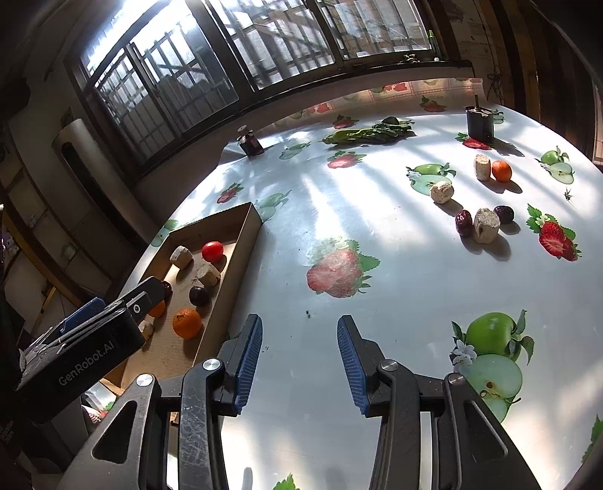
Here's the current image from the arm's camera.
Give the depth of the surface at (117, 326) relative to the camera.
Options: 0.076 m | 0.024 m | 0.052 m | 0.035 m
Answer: 0.076 m
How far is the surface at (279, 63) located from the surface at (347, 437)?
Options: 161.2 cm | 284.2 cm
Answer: 161.2 cm
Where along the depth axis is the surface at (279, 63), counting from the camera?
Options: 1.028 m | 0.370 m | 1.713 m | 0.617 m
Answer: 1.028 m
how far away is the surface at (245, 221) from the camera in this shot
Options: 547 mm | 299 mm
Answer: 299 mm
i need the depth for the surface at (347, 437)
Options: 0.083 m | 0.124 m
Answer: 0.124 m
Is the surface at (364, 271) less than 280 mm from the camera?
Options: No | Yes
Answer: Yes
